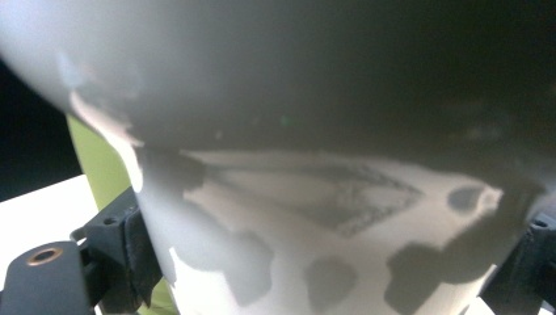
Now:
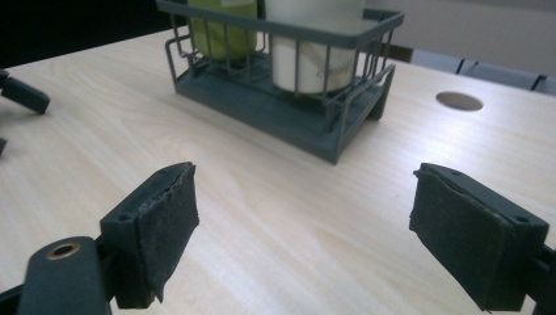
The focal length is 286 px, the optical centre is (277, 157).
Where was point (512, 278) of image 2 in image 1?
on the gripper
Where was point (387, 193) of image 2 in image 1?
out of view
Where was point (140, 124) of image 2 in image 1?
out of view
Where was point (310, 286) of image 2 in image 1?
out of view
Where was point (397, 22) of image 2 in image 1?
out of view
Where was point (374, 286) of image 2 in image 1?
out of view
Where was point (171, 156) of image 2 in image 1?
out of view
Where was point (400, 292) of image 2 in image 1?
out of view
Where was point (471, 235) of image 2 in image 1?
on the gripper
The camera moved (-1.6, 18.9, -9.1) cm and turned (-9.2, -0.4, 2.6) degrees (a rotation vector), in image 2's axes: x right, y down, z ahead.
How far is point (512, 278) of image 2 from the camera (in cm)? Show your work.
Same point in image 1: it moves with the camera, so can't triangulate
Depth ~ 6.5 cm
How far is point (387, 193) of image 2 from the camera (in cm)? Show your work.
Same point in image 1: out of view, so can't triangulate
Depth ~ 21.7 cm
